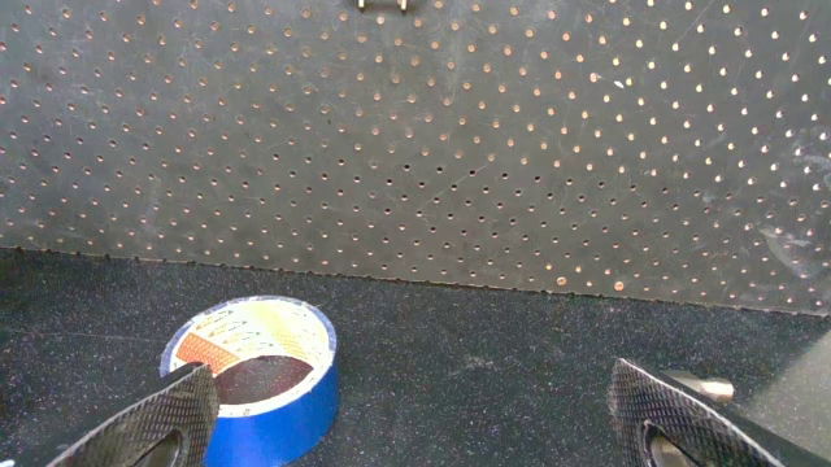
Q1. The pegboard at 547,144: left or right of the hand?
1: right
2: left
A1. 1

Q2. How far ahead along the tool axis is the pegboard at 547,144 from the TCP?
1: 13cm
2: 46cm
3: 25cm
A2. 3

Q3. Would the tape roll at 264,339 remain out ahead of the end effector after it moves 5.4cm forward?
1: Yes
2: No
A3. 1

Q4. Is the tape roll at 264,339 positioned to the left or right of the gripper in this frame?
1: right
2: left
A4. 2

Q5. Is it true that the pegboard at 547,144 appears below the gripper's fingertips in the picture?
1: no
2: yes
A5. 1

